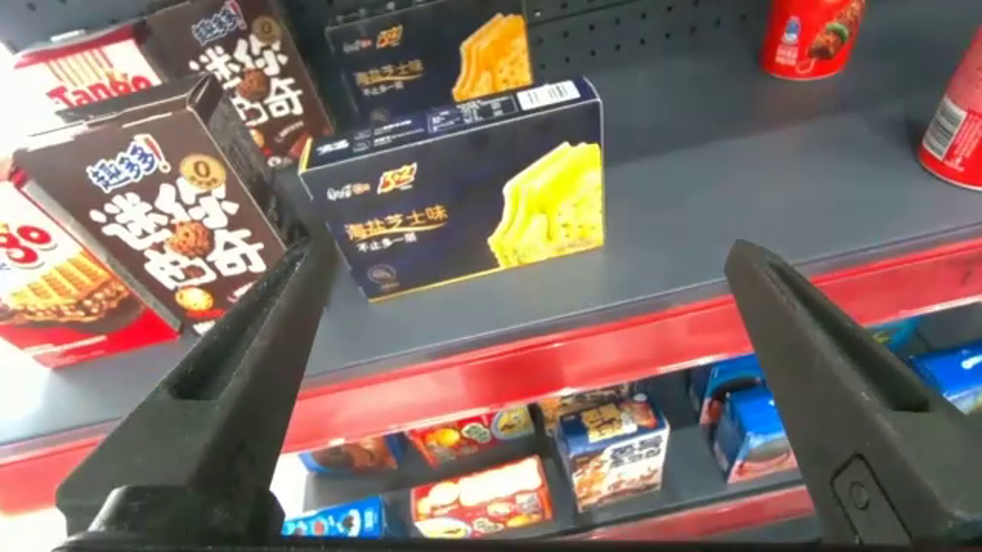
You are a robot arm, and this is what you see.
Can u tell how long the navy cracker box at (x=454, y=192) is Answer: 16.2 centimetres
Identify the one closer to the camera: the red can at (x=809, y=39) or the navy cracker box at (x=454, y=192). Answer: the navy cracker box
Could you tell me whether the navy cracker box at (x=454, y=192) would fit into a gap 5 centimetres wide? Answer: no
